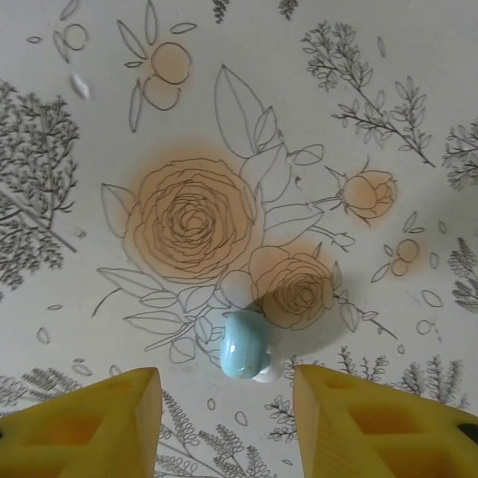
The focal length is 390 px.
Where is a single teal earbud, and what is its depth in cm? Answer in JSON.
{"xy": [243, 344], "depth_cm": 11.5}
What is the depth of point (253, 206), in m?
0.119
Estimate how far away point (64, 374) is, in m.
0.119
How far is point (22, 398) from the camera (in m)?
0.118
